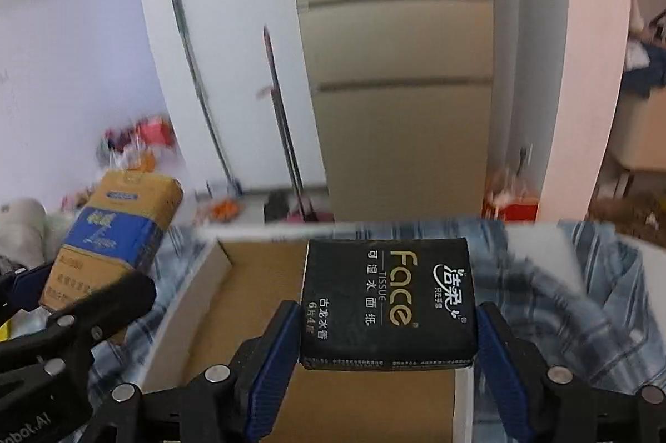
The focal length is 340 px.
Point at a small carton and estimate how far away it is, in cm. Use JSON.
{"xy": [118, 230], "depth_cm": 11.8}
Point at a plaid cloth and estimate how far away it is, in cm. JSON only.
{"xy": [603, 333], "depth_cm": 20.5}
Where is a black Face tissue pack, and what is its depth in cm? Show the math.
Location: (381, 303)
Endpoints: (388, 240), (388, 370)
Size in the image = 370 - 240 = 130 px
Actual size ≈ 4.6 cm
Depth = focal length * actual size / size in the image = 340 * 4.6 / 130 = 12.0 cm
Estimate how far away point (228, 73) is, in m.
1.348
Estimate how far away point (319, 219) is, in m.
1.460
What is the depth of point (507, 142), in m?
1.531
